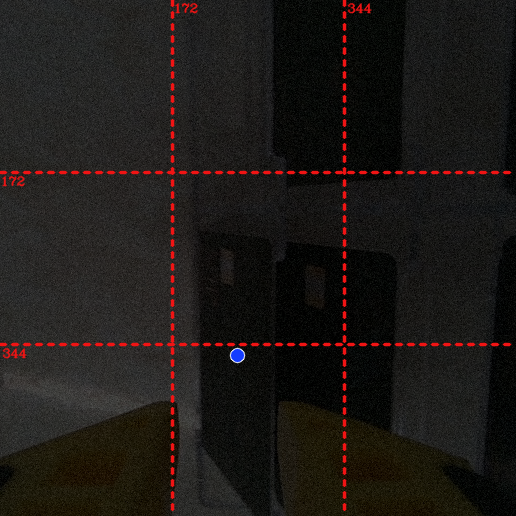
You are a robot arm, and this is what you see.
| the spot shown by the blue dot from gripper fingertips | 4.3 cm |
